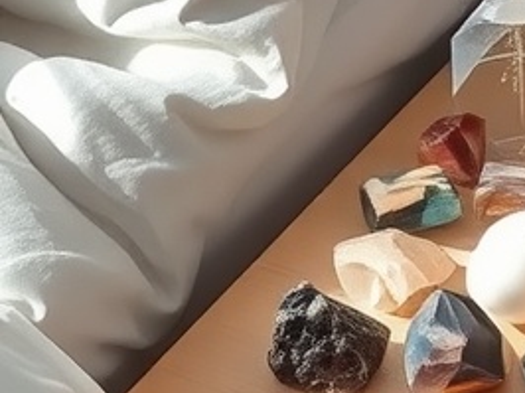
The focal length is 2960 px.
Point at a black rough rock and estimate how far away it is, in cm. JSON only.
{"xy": [324, 342], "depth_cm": 127.4}
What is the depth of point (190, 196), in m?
1.315
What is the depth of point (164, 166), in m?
1.305
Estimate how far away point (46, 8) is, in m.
1.386
